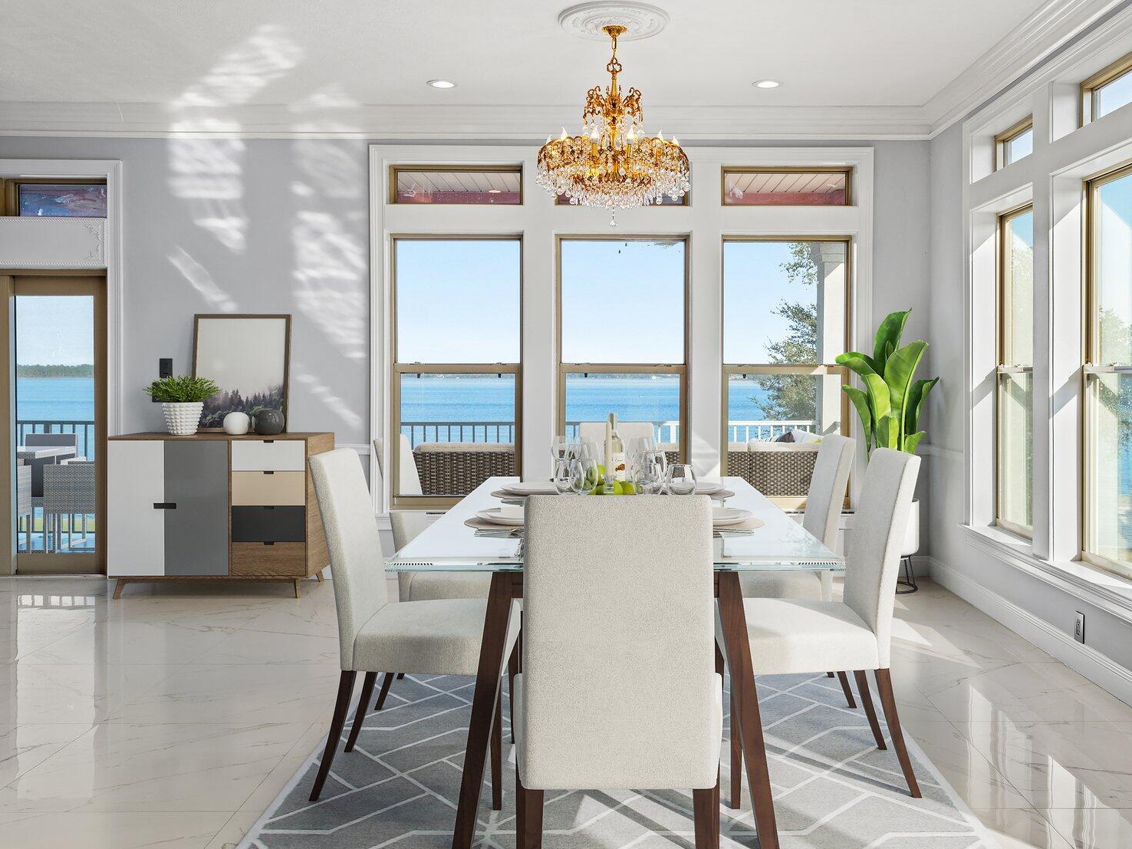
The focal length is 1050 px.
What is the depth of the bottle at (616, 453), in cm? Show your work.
Edges: (613, 412), (615, 494)
Real span ≈ 30.2 cm
Span in the image = √((615 - 613)² + (494 - 412)²) = 82 px
Distance = focal length · real span / span in the image = 1050 · 30.2 / 82 = 386.7 cm
